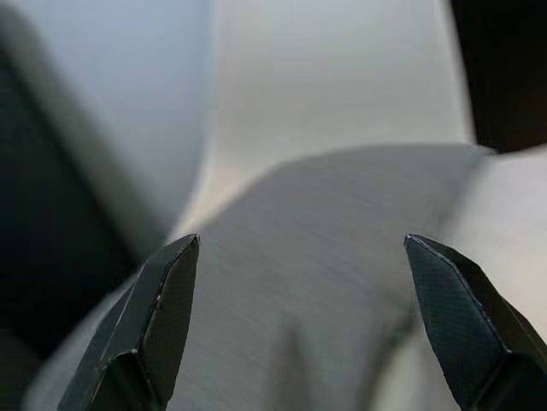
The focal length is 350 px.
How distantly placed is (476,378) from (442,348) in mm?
14

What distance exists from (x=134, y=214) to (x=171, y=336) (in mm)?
891

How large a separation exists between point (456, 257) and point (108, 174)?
913mm

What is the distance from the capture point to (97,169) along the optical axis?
2.866 feet

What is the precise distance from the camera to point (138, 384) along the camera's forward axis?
0.071m

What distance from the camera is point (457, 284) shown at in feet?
0.274

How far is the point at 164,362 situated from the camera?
3.03 inches

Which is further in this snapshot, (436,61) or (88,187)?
(88,187)

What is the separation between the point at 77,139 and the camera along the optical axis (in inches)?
33.64

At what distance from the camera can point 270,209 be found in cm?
34.1

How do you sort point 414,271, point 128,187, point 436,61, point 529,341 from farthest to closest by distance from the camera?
point 128,187
point 436,61
point 414,271
point 529,341

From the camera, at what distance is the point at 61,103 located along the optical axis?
0.816m

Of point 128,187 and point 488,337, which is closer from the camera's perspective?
point 488,337

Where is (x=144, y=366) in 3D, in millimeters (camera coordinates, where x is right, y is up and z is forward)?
(-26, -33, 69)

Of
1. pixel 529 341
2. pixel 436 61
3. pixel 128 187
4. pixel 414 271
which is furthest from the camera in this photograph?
pixel 128 187

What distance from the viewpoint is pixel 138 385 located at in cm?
7.1

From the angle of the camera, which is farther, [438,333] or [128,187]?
[128,187]

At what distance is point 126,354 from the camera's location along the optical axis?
6.7cm

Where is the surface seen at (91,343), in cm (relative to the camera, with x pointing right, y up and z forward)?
(-3.7, -2.9, 6.9)

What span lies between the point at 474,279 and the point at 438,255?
0.013m

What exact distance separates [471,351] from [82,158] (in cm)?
96.3

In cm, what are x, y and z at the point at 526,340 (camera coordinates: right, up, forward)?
(5.0, -2.7, 6.9)

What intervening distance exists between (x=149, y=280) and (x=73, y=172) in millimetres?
923
